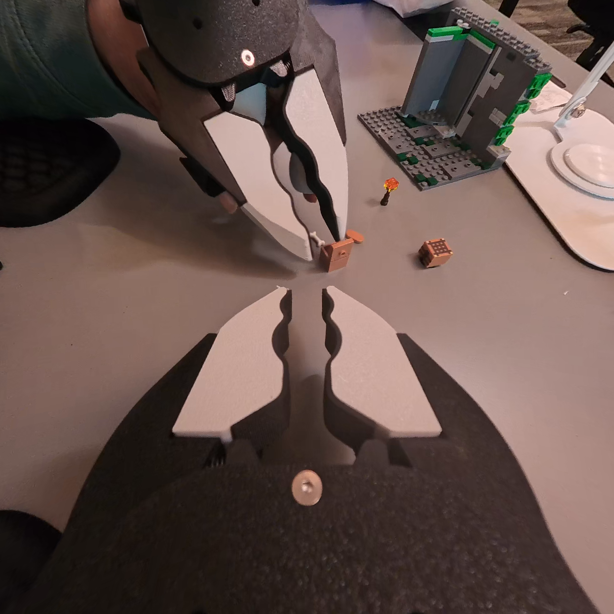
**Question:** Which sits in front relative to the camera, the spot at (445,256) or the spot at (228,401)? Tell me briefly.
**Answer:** The nearer one is the spot at (228,401).

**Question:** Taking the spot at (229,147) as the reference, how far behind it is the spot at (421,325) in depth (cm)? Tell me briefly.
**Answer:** Roughly 5.0cm.

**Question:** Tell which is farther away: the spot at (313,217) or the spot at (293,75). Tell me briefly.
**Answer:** The spot at (313,217) is the farther one.

